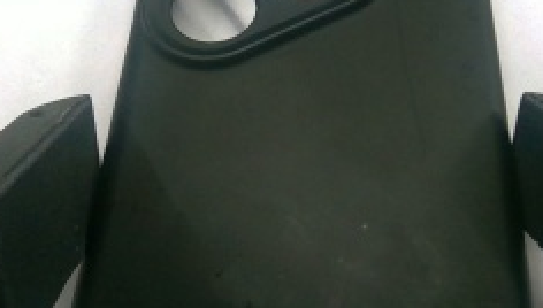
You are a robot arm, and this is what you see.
1. I want to know how far the black phone case located at column 300, row 143 is from the camera. A rough figure will do.
85 millimetres.
2. How far off is pixel column 203, row 5 from whoever took this picture? A rough figure will do.
115 millimetres.
3. What's the depth to pixel column 362, row 203? A rough figure will do.
81 millimetres.
4. What is the direct line distance between the black phone case located at column 300, row 143 and pixel column 362, row 203? A rough figure will do.
14 millimetres.
5. Report the depth value at pixel column 415, row 14. A rough figure will do.
95 millimetres.
